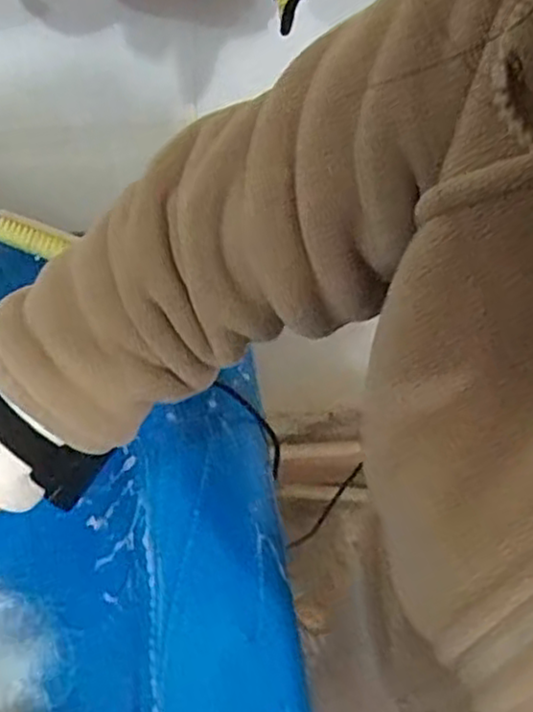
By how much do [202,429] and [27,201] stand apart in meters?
0.394

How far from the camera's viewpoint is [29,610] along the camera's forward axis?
0.610m

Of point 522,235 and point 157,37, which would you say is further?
point 157,37

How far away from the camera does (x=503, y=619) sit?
0.255 metres

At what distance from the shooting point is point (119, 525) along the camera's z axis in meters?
0.585

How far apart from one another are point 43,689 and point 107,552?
0.113 metres

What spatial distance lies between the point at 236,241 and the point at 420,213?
0.328 feet

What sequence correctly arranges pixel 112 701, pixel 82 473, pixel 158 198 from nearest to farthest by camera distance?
pixel 158 198 → pixel 82 473 → pixel 112 701

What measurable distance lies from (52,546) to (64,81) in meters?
0.427

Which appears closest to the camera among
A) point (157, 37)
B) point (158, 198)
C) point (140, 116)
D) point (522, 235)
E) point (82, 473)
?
point (522, 235)

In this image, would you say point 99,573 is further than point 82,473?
Yes

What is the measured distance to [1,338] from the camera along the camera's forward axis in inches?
15.72

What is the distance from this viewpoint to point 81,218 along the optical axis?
862 millimetres

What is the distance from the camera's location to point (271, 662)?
50.4cm

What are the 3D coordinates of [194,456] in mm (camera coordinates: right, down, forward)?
(-58, 77, 578)

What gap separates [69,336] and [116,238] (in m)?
0.063

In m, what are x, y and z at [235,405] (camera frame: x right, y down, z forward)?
(-0.027, 0.040, 0.609)

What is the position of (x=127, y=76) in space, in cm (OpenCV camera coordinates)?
(-13.5, -27.2, 67.6)

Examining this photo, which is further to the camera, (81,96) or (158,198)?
(81,96)

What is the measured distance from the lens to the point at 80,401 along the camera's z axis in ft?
1.325

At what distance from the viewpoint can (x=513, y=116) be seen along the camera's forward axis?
6.40 inches

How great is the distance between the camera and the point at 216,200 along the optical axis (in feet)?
1.086

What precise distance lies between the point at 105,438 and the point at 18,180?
0.465m
